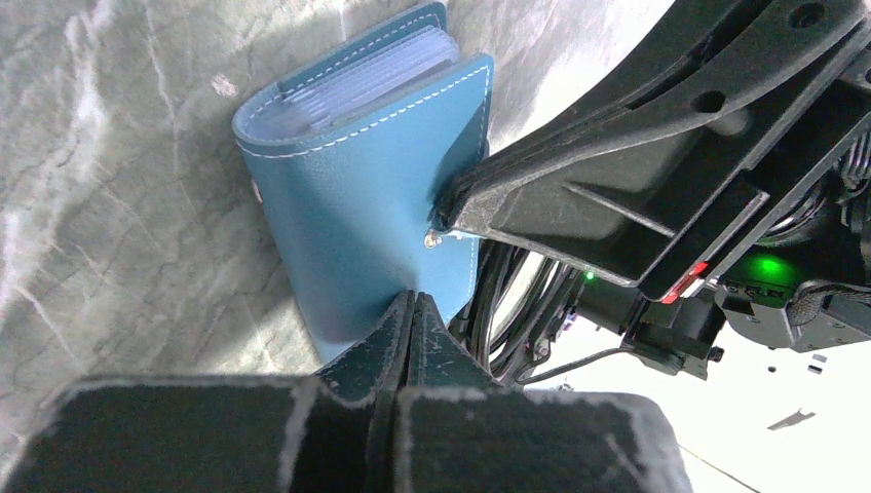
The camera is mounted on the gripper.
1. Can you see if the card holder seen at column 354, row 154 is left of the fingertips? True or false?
True.
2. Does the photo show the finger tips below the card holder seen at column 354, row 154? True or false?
True.
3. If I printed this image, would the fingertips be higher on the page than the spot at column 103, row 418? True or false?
True.
